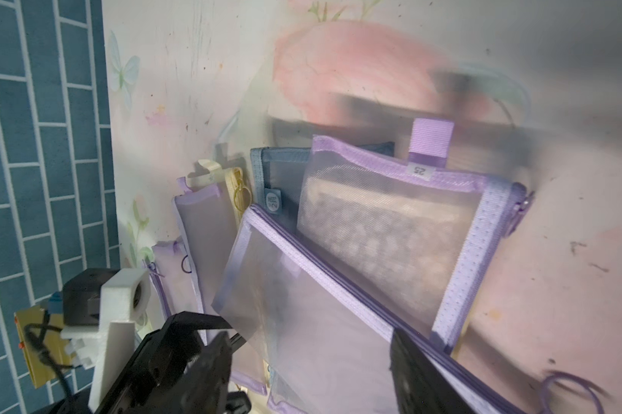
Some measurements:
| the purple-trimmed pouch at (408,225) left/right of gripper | right |
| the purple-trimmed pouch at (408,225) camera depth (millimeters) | 156 |
